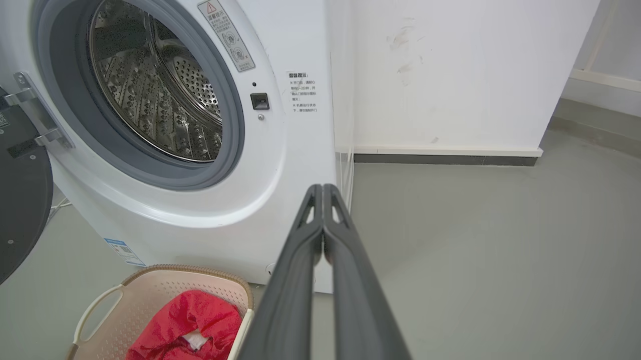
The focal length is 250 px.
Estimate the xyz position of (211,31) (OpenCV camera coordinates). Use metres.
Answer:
(-0.126, -0.169, 0.285)

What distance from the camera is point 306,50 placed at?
261 mm

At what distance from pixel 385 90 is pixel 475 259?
58.2cm

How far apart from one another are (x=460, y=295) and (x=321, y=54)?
59.8 cm

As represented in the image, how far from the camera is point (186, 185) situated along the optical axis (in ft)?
1.476

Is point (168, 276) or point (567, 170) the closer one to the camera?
point (168, 276)

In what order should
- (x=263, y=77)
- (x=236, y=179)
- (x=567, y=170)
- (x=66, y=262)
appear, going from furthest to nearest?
(x=567, y=170)
(x=66, y=262)
(x=236, y=179)
(x=263, y=77)

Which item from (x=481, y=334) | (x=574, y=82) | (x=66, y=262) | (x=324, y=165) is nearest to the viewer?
(x=324, y=165)

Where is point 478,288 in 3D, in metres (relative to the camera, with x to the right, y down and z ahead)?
(0.375, 0.266, 0.566)

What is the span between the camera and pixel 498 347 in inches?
18.33

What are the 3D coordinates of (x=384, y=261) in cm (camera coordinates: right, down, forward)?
(17.5, 22.8, 65.4)

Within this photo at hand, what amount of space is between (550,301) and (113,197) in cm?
96.4

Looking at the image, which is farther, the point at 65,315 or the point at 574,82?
the point at 574,82

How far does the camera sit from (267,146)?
14.44 inches

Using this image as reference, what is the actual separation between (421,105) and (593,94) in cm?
99.2

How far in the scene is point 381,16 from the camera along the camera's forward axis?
28.44 inches

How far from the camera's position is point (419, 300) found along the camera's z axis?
1.839ft

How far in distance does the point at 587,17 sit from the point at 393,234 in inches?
30.65

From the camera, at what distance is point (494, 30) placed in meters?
0.679

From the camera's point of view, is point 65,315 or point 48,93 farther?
point 65,315

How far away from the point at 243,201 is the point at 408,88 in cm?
67.1

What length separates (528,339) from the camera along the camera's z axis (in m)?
0.469

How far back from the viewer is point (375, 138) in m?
0.964
